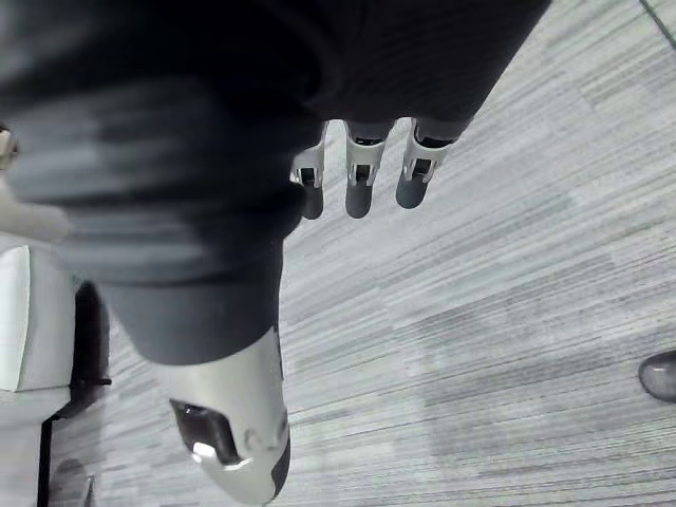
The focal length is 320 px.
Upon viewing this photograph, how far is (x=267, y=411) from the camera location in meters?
0.067

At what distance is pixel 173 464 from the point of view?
1070 mm

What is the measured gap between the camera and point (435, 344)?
1.940ft

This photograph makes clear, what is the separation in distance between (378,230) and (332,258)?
0.465ft

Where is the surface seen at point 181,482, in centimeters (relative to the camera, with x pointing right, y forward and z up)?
(-47.4, 102.4, -70.4)

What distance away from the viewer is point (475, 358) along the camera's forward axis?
1.789 feet

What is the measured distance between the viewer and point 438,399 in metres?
0.571

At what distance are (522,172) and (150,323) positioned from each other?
64.1 cm

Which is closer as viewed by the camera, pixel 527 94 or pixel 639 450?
pixel 639 450

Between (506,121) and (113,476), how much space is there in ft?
6.114

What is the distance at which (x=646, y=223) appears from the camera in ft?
1.444

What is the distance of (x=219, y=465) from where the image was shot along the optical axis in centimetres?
6.8

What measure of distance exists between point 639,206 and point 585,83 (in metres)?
0.225

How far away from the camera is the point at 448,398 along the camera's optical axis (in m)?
0.562

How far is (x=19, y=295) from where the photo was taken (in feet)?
4.203

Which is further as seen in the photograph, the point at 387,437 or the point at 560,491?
the point at 387,437

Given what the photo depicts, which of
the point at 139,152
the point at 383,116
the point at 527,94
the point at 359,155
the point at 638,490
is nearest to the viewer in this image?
the point at 139,152

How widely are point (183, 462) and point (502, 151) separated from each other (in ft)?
4.109

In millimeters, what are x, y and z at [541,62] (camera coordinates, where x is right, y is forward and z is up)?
(381, 562, 360)

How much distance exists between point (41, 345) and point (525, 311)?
156.8 cm

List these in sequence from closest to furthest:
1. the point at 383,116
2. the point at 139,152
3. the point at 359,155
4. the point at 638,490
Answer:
the point at 139,152 → the point at 383,116 → the point at 359,155 → the point at 638,490

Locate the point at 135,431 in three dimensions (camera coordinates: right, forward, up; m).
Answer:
(-0.778, 1.285, -0.677)
